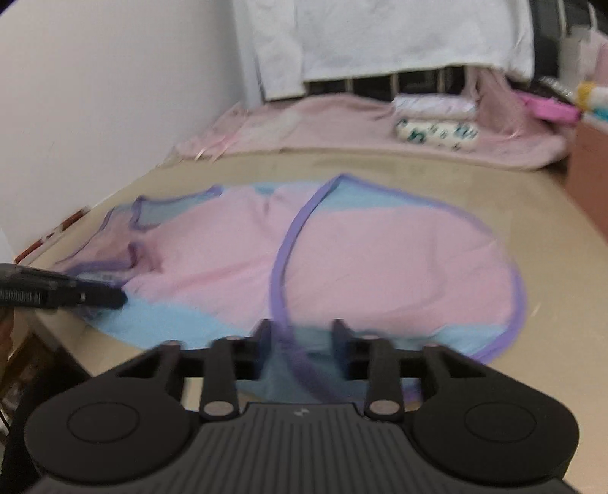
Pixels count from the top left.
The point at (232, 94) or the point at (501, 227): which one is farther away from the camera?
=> the point at (232, 94)
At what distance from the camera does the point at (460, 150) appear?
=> 16.9 inches
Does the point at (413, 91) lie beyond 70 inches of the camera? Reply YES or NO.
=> NO
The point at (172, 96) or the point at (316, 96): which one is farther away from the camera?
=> the point at (316, 96)
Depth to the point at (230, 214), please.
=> 12.6 inches
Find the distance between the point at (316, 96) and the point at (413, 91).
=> 11.3 inches
